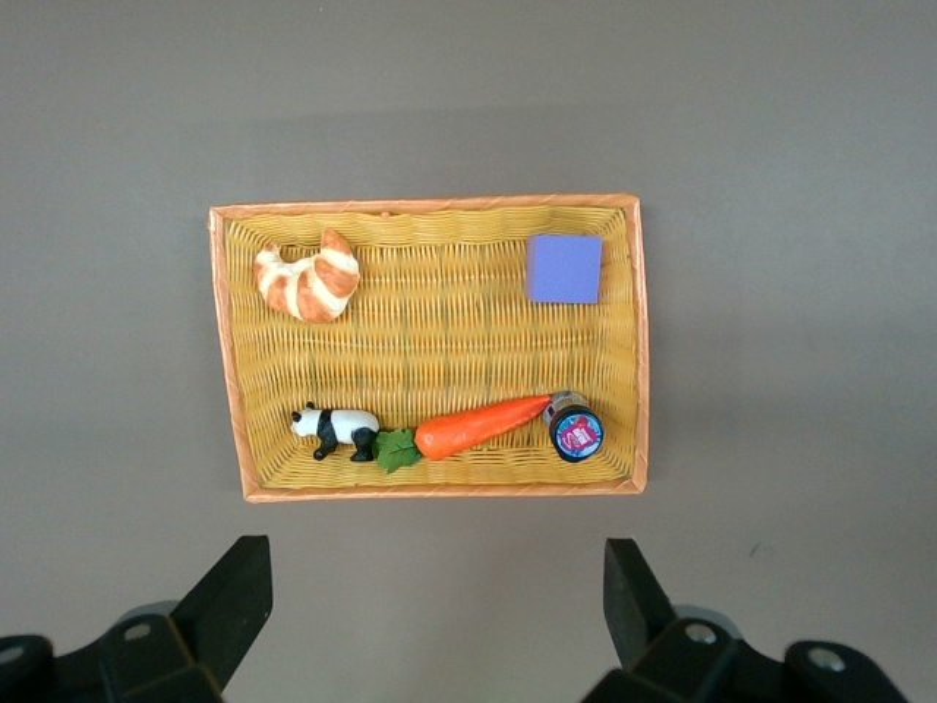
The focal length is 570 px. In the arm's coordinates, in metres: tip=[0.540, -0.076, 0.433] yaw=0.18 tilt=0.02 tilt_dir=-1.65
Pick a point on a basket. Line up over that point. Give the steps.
Basket: at (441, 333)
Spot straight below the gripper: (466, 372)
Gap right in the image ≈ -0.025 m
Gap up in the image ≈ 0.041 m
Image right, in the arm's axes = (cos(yaw), sin(yaw)) = (cos(0.18), sin(0.18)) = (0.984, 0.179)
Image up, in the arm's axes = (-sin(yaw), cos(yaw)) = (-0.179, 0.984)
Move = gap right · image right + gap up · image up = -0.025 · (0.984, 0.179) + 0.041 · (-0.179, 0.984) = (-0.032, 0.036) m
Target = tip + move = (0.540, -0.076) + (-0.032, 0.036) = (0.508, -0.040) m
Length of the move = √((-0.032)² + 0.036²) = 0.048 m
Lined up to begin with (within 0.02 m)? 0.048 ≥ 0.02, so no
